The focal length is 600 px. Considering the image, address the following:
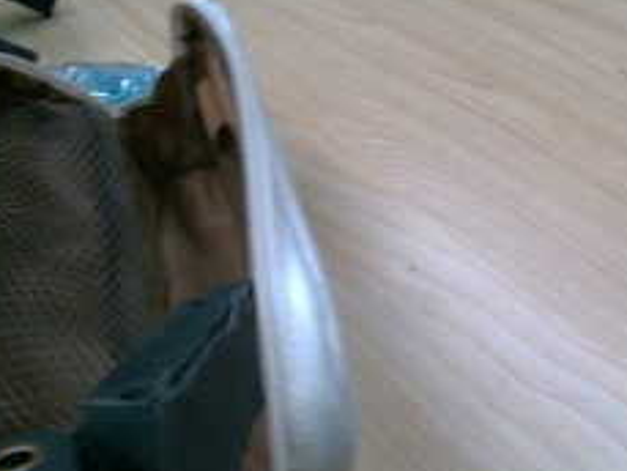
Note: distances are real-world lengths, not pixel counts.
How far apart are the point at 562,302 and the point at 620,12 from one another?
23.8cm

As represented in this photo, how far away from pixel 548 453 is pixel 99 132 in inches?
8.43

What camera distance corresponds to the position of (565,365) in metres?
0.213

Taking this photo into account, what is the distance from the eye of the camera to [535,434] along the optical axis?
0.199 metres

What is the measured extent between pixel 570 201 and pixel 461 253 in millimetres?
61

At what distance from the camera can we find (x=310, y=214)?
296 mm

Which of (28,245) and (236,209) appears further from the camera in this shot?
(236,209)

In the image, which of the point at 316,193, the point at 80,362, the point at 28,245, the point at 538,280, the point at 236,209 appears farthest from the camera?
the point at 316,193

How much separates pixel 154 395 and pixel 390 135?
10.84 inches

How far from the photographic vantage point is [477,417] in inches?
8.21

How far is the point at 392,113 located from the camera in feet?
1.108

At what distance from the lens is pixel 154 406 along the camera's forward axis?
6.4 centimetres

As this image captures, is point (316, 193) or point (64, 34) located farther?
point (64, 34)

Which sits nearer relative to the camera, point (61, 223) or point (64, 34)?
point (61, 223)

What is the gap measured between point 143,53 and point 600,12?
303mm

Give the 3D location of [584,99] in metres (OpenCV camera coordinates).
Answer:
(0.150, -0.076, 0.315)

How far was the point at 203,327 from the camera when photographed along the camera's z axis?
0.080 meters

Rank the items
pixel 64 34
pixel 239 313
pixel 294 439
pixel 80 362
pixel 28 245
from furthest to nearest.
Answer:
pixel 64 34
pixel 28 245
pixel 80 362
pixel 294 439
pixel 239 313

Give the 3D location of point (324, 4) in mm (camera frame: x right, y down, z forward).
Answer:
(10, -163, 435)

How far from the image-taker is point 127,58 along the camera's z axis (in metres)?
0.428

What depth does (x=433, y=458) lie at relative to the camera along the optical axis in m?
0.202

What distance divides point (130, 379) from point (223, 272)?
200 millimetres

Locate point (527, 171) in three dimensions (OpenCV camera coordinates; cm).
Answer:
(10.6, -3.2, 28.6)
